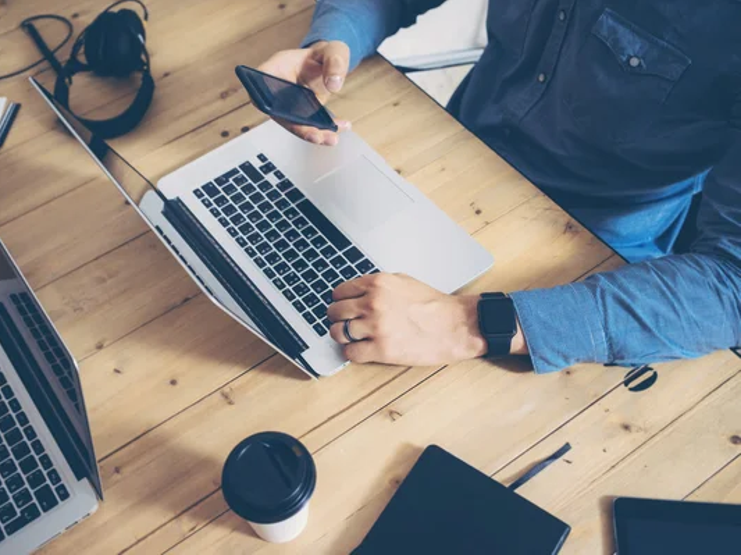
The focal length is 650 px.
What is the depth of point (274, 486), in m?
0.67
